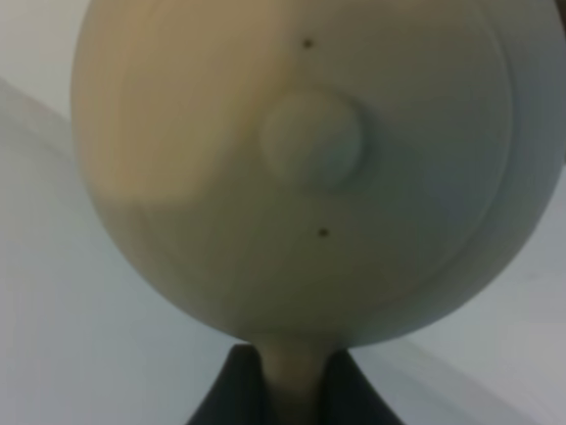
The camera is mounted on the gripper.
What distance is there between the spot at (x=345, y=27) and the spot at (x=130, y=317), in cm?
31.0 cm
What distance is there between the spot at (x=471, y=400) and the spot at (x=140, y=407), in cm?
20.9 cm
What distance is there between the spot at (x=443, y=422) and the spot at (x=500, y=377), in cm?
5.8 cm
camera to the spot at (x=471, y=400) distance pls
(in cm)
40.4 cm
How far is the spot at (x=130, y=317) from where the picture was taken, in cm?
37.5 cm
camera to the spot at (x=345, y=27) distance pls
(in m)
0.097 m
